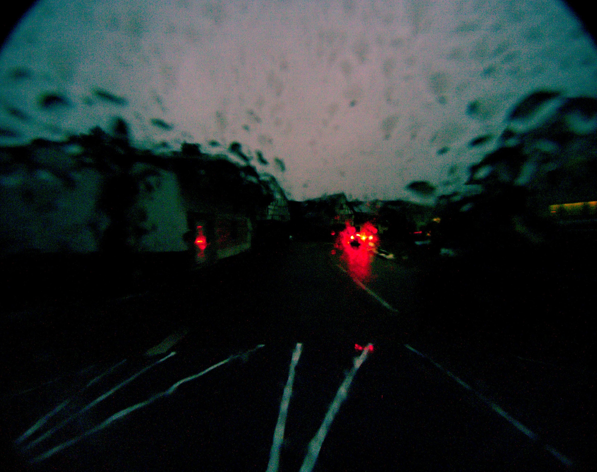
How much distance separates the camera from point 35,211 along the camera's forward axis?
6.60 meters

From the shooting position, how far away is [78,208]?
6934mm

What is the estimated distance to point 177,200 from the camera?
790 centimetres

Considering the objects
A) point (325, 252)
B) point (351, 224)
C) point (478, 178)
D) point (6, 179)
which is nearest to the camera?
point (6, 179)

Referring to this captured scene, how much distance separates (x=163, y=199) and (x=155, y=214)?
2.04ft

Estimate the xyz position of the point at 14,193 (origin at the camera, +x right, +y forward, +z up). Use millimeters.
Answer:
(-8744, 6422, 1367)

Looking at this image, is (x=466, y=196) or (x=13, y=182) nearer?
(x=13, y=182)

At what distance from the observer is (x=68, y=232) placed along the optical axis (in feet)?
22.5

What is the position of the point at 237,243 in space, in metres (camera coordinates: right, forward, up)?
(-4.15, 14.03, -0.34)

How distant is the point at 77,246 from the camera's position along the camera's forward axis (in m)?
6.96

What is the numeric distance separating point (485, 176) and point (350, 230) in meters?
21.2

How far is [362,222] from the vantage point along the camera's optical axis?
1872 inches

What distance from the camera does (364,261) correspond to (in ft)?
41.1

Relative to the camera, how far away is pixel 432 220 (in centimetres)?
2634

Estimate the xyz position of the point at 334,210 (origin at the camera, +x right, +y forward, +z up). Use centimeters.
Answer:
(625, 3792, 495)

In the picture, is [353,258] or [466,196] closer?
[353,258]

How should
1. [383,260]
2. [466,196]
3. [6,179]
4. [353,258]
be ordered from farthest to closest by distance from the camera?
[466,196] → [353,258] → [383,260] → [6,179]

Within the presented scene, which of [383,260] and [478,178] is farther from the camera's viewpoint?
[478,178]

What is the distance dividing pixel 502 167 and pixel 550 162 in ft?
12.8

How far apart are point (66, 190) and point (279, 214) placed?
92.9ft

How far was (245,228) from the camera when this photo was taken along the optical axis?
15.4m

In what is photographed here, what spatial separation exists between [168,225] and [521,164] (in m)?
28.9

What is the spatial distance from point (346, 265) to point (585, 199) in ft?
65.9
